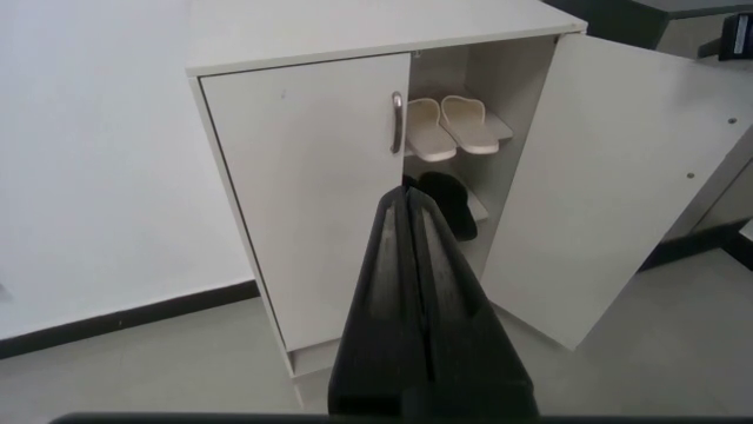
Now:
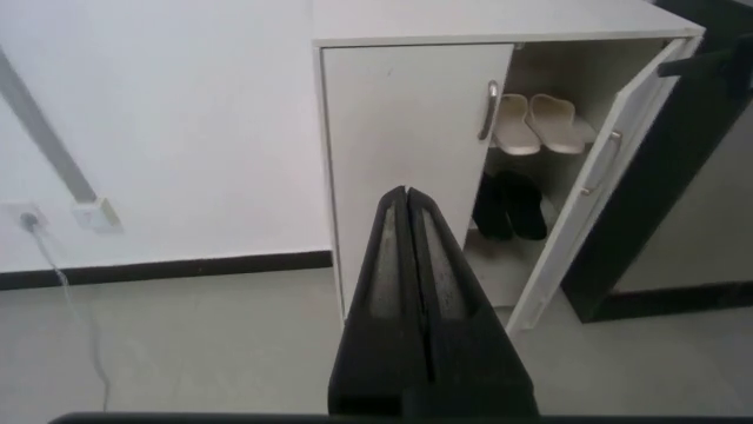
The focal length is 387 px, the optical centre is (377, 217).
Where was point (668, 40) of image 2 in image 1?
[559, 36]
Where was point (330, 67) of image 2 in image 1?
[212, 97]
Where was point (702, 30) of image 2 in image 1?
[586, 24]
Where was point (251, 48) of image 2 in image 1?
[133, 76]
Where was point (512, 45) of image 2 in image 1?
[409, 54]
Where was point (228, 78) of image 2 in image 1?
[112, 111]
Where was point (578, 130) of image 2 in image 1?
[491, 128]
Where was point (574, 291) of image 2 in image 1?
hidden
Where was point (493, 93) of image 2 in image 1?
[398, 104]
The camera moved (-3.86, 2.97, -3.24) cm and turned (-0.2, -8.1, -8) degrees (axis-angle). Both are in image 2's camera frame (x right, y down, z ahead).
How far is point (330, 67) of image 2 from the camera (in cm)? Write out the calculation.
Match in image 1: (212, 97)
Lens distortion: small
Corrected for the turn = (212, 97) rotated by (0.2, 8.1, 8) degrees = (290, 84)
Parallax in x = 290 - 330 = -40 px
Pixels from centre = 290 - 377 = -87 px
Depth = (focal length * move right - pixels from centre * move ahead) / parallax = (387 * (-3.86) - (-87) * (-3.24)) / (-40) = (-1493.82 - 281.88) / (-40) = -1775.7 / (-40) = 44.4 cm
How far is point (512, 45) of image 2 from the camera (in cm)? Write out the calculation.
Match in image 1: (409, 54)
Lens distortion: small
Corrected for the turn = (409, 54) rotated by (0.2, 8.1, 8) degrees = (488, 58)
Parallax in x = 488 - 512 = -24 px
Pixels from centre = 488 - 377 = 111 px
Depth = (focal length * move right - pixels from centre * move ahead) / parallax = (387 * (-3.86) - 111 * (-3.24)) / (-24) = (-1493.82 - (-359.64)) / (-24) = -1134.18 / (-24) = 47.3 cm
